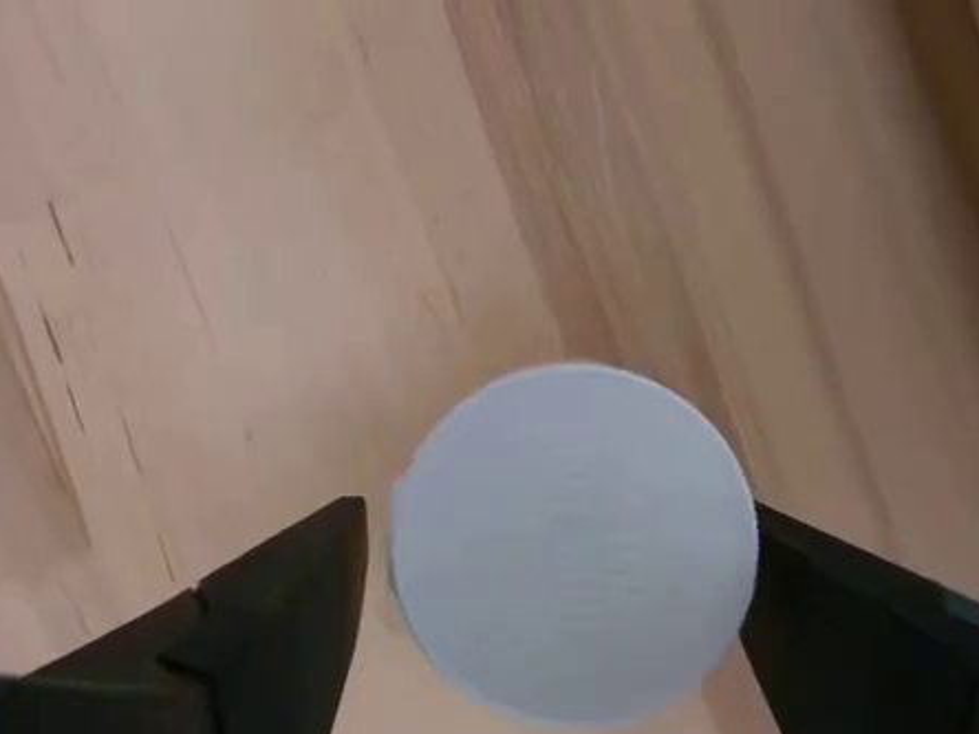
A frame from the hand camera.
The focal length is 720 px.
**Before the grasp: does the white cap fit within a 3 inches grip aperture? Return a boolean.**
True

